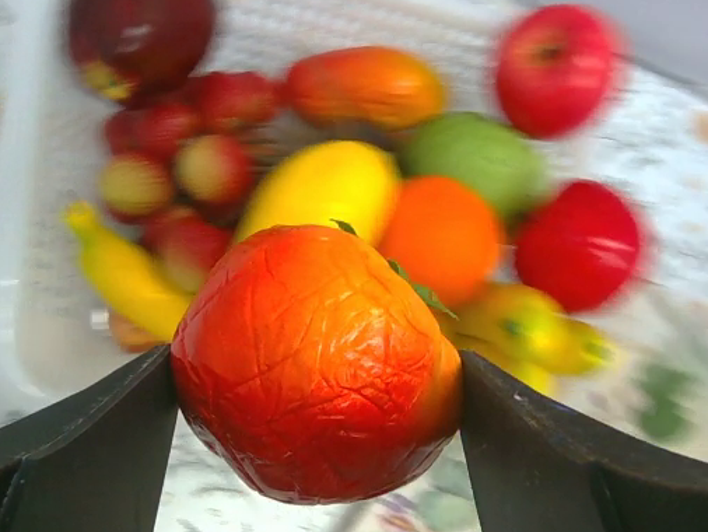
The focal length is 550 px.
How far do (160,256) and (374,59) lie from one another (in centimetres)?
18.2

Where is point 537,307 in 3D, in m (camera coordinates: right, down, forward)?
(0.083, 0.019, 0.253)

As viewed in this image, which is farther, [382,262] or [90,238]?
[90,238]

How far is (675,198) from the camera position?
1.859 feet

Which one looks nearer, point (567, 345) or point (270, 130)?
point (567, 345)

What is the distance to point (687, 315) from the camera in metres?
0.550

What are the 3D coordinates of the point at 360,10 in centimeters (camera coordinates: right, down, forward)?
(0.3, -15.8, 34.9)

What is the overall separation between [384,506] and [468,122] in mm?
273

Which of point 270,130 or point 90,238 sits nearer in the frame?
point 90,238

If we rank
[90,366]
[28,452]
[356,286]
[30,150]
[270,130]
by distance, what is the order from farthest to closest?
[270,130], [90,366], [30,150], [356,286], [28,452]

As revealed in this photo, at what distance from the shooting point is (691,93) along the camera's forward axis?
23.67 inches

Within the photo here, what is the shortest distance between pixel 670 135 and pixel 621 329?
216 millimetres

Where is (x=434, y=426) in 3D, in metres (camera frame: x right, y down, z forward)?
(0.018, 0.036, 0.123)

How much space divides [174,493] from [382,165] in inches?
9.72

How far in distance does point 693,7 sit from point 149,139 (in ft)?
1.661

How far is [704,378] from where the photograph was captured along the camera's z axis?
0.539 meters

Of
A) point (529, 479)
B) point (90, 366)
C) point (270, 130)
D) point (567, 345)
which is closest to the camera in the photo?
point (529, 479)

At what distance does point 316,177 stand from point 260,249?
15.1 centimetres

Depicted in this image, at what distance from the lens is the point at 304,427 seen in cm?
11.0

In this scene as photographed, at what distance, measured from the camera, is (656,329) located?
52.4 cm

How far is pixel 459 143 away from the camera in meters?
0.343

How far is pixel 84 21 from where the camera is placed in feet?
0.833

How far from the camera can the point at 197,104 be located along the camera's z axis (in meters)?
0.313
